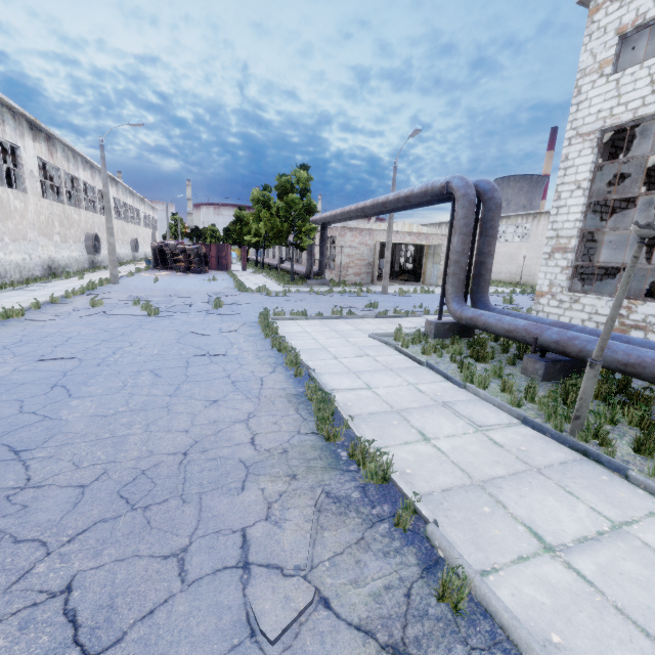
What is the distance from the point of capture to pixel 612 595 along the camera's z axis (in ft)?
9.20

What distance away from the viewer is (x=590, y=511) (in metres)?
3.75

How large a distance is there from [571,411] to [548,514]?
278 centimetres

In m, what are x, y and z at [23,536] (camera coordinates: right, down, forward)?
(-2.87, 1.97, 3.09)

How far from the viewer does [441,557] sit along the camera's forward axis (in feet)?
10.1

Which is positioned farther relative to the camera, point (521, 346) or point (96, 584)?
point (521, 346)

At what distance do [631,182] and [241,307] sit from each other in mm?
16680

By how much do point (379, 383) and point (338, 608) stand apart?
4827 millimetres

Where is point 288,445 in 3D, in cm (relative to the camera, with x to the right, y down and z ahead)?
(-57, 171, 473)

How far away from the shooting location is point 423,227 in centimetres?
3083

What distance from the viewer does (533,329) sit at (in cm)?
790

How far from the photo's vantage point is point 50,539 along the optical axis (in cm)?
307

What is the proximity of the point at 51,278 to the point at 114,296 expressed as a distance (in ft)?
30.9

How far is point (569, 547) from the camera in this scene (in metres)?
3.25

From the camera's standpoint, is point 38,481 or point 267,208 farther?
point 267,208

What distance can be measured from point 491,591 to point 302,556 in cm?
160

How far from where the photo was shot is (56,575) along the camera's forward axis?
2.74 m

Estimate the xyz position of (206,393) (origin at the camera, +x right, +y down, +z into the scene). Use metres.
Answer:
(-2.33, 1.27, 6.28)

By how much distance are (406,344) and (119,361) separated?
7.68 metres

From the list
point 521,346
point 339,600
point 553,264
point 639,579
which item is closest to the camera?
point 339,600

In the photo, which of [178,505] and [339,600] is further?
[178,505]

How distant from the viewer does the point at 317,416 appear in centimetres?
538

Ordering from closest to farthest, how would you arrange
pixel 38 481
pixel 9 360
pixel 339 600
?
pixel 339 600 → pixel 38 481 → pixel 9 360
